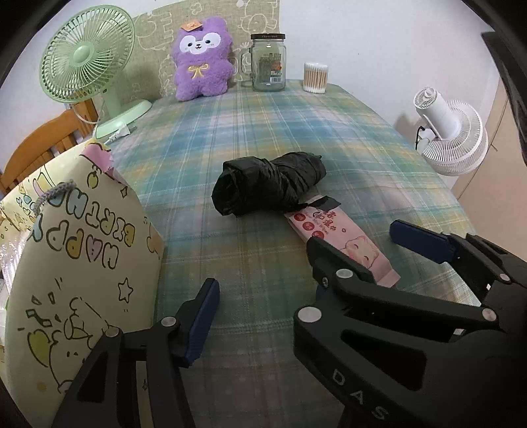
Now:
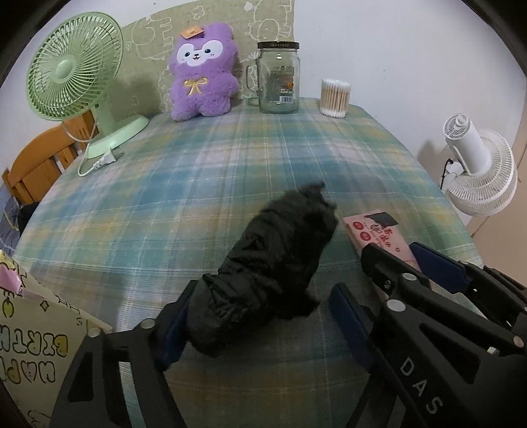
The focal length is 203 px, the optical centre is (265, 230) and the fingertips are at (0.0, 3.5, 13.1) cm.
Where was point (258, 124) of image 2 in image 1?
[254, 99]
